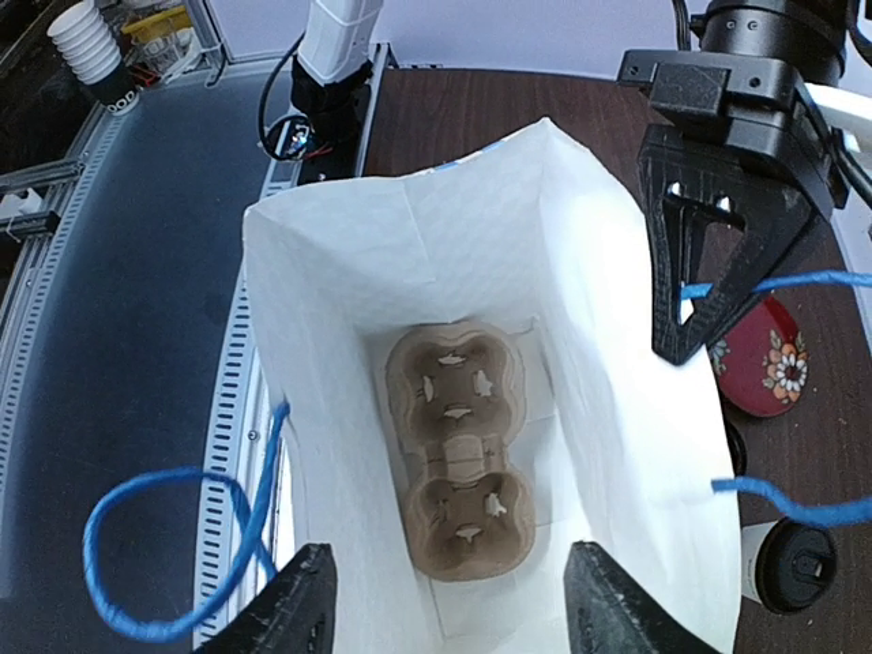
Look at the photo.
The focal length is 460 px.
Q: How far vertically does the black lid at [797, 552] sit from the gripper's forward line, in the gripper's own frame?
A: Estimate: 18.8 cm down.
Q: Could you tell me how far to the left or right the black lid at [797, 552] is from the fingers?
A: Maybe 28.4 cm right.
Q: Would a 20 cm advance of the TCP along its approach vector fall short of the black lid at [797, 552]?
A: No.
